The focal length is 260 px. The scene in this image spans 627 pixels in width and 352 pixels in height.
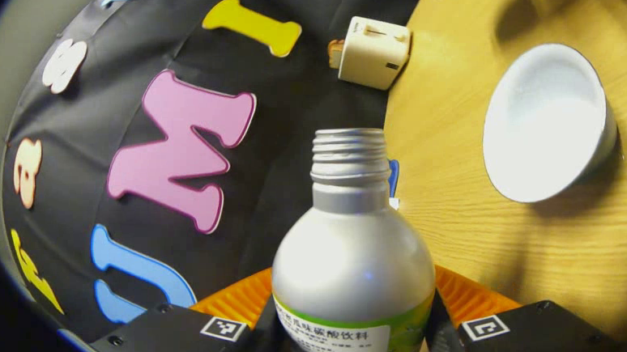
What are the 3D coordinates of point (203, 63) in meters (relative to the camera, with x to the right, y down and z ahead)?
(-0.283, -0.300, 0.543)

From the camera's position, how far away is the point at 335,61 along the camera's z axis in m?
0.595

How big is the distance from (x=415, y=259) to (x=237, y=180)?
1.573ft

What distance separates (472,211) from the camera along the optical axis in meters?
0.204

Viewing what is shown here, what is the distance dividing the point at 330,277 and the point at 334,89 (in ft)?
2.019

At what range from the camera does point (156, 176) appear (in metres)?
0.472

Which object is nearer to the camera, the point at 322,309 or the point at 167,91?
the point at 322,309

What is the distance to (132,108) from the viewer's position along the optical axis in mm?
490

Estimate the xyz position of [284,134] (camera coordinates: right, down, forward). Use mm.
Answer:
(-65, -103, 569)

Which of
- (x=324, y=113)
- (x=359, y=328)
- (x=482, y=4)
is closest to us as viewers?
(x=359, y=328)

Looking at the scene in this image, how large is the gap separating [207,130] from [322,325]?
0.524 meters

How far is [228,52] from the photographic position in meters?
0.564

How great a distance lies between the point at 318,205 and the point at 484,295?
0.281 ft

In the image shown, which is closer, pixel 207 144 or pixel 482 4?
pixel 482 4

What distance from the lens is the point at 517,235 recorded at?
13.3cm

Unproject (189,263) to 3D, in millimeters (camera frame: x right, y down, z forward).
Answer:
(-254, 206, 458)

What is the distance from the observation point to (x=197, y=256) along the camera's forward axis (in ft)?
1.527

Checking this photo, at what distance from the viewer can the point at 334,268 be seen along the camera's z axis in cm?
7.7

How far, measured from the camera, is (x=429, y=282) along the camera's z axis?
8.3 centimetres

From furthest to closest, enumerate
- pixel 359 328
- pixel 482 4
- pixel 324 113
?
1. pixel 324 113
2. pixel 482 4
3. pixel 359 328

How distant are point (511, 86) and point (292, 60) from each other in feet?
1.971

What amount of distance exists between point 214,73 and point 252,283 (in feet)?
1.915

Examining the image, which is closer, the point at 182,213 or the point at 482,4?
the point at 482,4
